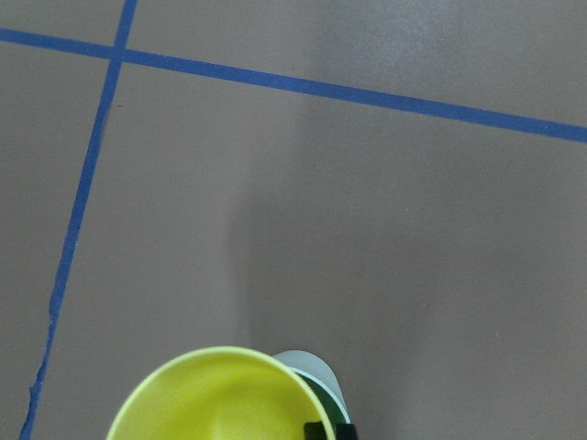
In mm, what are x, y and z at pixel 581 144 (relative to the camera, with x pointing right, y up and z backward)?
(193, 50, -283)

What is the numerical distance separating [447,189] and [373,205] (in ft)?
0.167

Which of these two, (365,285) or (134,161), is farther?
(134,161)

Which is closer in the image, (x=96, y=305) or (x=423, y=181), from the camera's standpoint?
(x=423, y=181)

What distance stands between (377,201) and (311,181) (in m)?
0.048

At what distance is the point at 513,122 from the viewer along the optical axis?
0.946ft

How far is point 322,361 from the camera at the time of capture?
0.950ft

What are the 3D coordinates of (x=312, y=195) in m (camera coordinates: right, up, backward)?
(0.013, 0.016, -0.300)

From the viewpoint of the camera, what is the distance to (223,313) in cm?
30.2

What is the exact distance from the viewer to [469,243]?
0.287 metres

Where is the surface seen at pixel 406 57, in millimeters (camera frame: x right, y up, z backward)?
(80, 114, -298)

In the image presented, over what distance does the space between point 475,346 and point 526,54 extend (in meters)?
0.203

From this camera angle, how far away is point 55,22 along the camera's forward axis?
1.082 ft

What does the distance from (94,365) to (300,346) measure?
0.500 ft

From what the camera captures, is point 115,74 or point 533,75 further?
point 115,74

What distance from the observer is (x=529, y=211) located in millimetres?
284

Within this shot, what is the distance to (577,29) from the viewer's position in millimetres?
287

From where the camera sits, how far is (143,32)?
0.321m

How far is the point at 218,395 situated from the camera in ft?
0.652

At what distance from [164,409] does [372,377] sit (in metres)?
0.157

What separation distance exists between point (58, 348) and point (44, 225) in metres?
0.093
